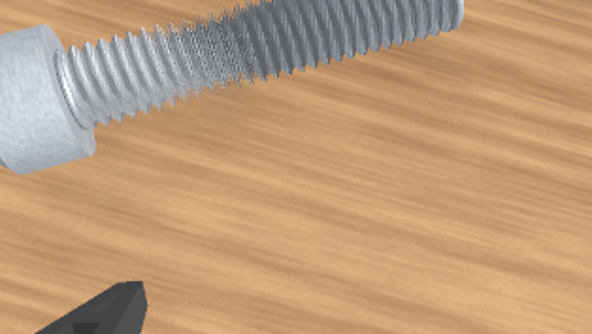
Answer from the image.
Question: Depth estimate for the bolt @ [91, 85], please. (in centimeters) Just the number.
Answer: 16.0

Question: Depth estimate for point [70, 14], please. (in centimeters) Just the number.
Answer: 18.9

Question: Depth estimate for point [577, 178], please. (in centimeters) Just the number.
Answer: 17.6

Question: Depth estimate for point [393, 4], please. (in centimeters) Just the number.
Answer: 16.5

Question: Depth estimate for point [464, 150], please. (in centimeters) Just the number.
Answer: 17.9

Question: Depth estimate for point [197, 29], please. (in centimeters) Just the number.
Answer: 16.7

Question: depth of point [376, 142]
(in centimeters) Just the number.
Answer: 17.9

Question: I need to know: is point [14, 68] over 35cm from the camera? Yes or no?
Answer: no

